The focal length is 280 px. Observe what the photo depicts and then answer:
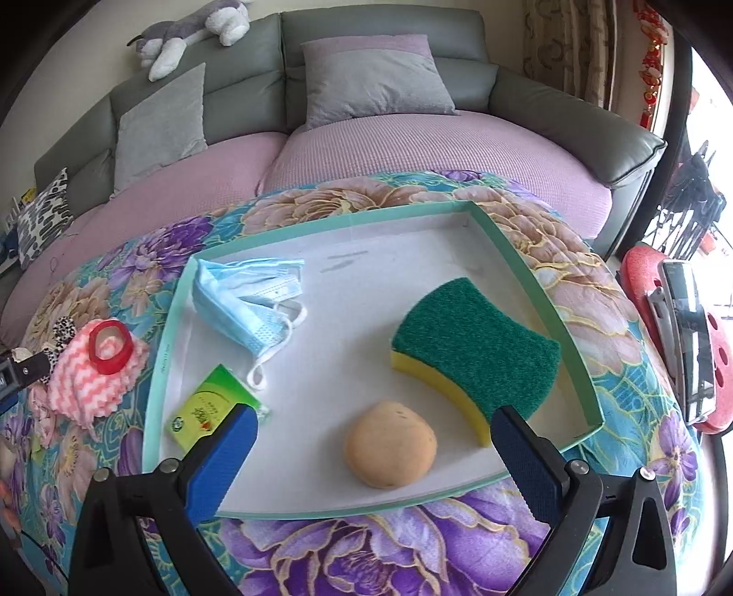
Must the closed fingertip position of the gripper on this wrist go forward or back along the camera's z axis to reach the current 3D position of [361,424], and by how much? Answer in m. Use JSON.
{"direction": "forward", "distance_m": 0.022}

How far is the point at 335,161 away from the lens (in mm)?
427

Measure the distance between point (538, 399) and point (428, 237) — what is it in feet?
0.602

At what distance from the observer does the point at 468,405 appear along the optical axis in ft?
0.484

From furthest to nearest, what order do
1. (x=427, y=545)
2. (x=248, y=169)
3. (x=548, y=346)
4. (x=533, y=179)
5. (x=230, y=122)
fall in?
(x=230, y=122), (x=248, y=169), (x=533, y=179), (x=548, y=346), (x=427, y=545)

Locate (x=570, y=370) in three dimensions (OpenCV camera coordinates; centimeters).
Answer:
(13.3, 3.1, 15.3)

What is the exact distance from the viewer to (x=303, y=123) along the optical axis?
0.737m

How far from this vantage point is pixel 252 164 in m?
0.516

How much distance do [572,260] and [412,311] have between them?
0.626 ft

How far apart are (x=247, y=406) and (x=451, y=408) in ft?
0.393

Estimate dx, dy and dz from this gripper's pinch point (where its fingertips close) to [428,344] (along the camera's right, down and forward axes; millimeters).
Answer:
(32, -24, 32)

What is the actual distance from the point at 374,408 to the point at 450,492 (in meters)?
0.065

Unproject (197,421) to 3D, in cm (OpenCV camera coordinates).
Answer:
(-11.1, 6.2, 14.8)

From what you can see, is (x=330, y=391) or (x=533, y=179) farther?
(x=533, y=179)

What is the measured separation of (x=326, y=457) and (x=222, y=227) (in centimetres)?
31.4

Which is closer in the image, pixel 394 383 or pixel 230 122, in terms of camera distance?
pixel 394 383

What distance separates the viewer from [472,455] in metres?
0.148

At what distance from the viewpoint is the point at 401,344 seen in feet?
0.535

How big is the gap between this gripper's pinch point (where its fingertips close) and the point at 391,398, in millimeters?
48

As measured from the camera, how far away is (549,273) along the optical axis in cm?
21.4

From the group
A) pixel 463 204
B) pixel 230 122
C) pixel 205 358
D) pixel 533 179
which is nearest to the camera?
pixel 205 358

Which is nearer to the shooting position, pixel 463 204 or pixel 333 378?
pixel 333 378

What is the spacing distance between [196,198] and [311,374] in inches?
17.92

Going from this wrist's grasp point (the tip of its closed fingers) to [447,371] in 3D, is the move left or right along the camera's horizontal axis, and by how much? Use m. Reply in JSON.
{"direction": "right", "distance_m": 0.041}

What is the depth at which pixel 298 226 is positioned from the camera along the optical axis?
0.806ft

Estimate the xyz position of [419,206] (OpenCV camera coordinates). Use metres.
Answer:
(0.046, -0.111, 0.248)

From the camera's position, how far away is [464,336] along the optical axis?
0.161 meters
